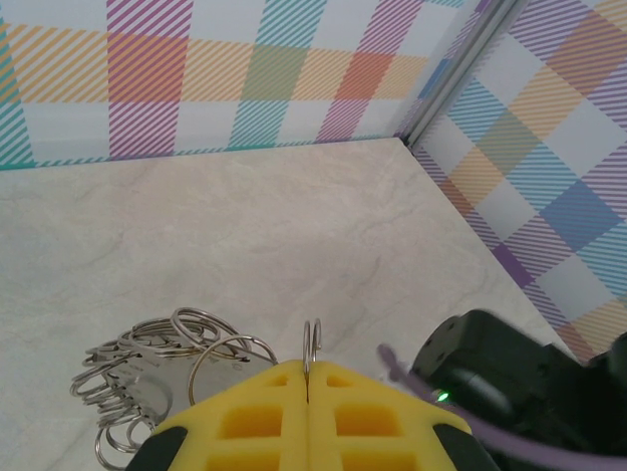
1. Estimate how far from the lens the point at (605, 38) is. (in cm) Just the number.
57.7
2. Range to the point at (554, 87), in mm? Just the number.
640
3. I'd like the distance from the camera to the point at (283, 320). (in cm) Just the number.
46.7
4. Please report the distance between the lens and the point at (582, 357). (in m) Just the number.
0.683
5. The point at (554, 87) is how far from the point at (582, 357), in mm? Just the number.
457
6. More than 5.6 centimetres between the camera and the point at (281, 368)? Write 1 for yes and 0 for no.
1
